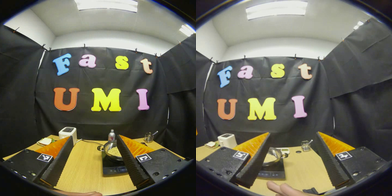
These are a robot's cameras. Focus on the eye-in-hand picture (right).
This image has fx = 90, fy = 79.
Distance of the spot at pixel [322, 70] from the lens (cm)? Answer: About 125.6 cm from the camera.
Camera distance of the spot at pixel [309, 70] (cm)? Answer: Somewhere near 126.0 cm.
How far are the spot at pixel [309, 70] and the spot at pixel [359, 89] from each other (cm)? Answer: 81.1 cm or so.
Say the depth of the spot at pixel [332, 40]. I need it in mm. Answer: It's roughly 2182 mm from the lens.
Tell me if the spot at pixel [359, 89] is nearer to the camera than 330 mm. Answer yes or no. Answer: No.
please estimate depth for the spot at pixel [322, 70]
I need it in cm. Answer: 125.9 cm, roughly.
